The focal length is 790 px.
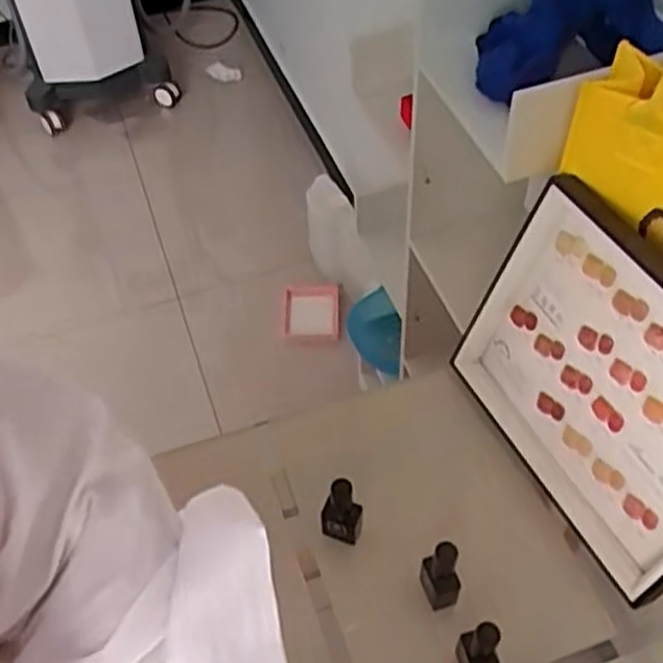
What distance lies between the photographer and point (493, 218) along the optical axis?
100.6cm

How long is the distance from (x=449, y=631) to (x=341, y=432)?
19.9cm

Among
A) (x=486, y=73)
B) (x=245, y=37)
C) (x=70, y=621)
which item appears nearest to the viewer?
(x=70, y=621)

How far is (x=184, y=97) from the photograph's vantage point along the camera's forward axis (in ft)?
6.800

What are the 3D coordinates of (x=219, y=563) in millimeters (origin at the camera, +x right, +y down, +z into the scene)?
(-48, 100, 340)

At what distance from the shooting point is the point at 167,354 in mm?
1756

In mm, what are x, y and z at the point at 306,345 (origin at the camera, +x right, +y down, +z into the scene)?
(-54, 29, 1679)

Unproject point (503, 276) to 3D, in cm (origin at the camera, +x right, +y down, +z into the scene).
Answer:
(15.7, -5.1, 72.0)

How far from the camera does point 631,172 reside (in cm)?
62.2

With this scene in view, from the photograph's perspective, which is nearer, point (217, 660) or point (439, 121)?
point (217, 660)

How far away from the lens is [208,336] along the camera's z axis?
1.698 m

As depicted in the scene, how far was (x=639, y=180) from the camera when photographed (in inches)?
24.55

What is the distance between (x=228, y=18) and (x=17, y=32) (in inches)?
27.64

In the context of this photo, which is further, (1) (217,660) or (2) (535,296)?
(2) (535,296)

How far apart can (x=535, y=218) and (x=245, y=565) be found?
1.427ft

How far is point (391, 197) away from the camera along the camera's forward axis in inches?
46.67

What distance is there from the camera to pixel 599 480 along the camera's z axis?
66.2 cm

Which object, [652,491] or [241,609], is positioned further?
[652,491]

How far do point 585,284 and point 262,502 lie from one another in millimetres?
343

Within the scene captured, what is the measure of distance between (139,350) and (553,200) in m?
1.278

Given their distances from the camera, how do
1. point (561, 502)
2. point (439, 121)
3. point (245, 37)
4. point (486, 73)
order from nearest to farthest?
point (561, 502) < point (486, 73) < point (439, 121) < point (245, 37)

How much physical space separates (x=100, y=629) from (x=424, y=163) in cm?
71.2

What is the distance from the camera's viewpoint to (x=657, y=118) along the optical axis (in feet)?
1.873
